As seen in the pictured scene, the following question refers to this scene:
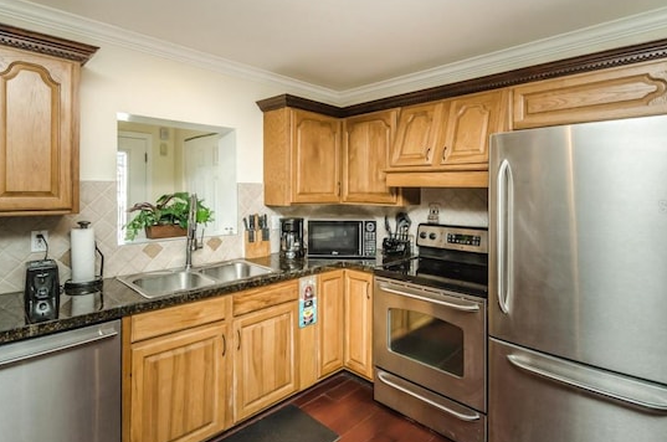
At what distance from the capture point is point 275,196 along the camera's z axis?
2.88 meters

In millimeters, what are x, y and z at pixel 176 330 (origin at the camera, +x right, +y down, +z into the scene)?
(-807, 565, 1873)

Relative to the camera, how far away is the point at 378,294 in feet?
8.15

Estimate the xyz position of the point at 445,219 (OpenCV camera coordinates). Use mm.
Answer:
(883, -18, 2849)

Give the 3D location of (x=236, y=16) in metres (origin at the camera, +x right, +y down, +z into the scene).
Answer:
(-0.54, -1.15, 1.96)

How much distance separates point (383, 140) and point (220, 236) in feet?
4.78

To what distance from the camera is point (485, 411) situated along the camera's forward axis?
200 cm

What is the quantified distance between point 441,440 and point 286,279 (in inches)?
52.3

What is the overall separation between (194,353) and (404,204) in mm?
1797

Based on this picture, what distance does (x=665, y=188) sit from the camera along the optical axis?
4.59 ft

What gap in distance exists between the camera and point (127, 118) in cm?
228

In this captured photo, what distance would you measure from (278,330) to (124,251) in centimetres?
108

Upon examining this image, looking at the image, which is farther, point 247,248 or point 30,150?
point 247,248

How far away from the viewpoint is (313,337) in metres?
2.58

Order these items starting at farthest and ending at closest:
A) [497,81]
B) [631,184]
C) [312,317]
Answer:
[312,317] > [497,81] > [631,184]

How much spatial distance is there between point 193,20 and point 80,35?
65 cm

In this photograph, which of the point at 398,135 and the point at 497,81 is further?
the point at 398,135

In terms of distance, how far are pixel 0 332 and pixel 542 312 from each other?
2.26 m

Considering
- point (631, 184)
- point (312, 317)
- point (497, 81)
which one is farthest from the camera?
point (312, 317)

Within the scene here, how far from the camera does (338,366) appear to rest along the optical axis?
2776 mm

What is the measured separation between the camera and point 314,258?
9.25ft

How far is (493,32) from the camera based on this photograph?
2172mm
